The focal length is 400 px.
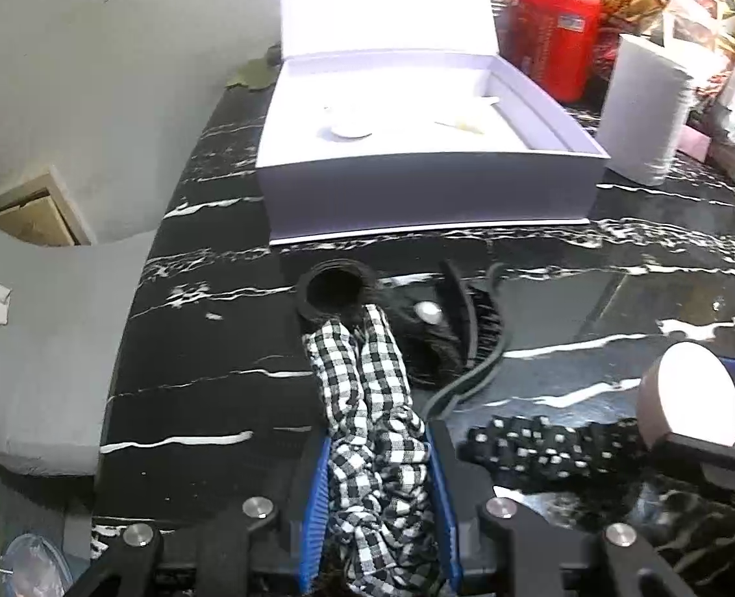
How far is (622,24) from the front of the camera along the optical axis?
32.2 cm

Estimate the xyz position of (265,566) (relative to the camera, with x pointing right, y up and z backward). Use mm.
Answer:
(-20, -51, -62)

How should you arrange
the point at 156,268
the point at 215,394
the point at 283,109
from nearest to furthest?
the point at 215,394 < the point at 156,268 < the point at 283,109

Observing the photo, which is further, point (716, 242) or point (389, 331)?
point (716, 242)

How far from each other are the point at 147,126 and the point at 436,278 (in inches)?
25.26

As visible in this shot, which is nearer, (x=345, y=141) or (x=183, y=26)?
(x=345, y=141)

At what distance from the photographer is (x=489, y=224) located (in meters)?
0.255

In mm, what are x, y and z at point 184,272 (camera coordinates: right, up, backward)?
(-120, 19, -242)

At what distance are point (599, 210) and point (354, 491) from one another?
0.930ft

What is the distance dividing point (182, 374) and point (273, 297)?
0.067 m

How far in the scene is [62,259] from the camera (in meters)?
0.664

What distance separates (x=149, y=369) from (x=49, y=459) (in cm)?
48.5

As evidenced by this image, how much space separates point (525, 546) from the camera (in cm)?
5.9

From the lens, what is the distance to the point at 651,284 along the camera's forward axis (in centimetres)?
22.2

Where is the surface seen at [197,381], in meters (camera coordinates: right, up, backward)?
(-0.089, -0.042, -0.191)

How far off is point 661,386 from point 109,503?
24.7 cm

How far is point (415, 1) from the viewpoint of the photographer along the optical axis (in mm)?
335

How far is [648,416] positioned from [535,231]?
16.3cm

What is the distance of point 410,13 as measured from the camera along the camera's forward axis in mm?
338

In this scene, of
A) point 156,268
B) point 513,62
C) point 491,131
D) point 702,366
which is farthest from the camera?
point 513,62

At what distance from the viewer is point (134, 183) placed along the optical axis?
0.675 m

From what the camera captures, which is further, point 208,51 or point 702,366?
point 208,51

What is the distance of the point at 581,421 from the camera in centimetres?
16.8
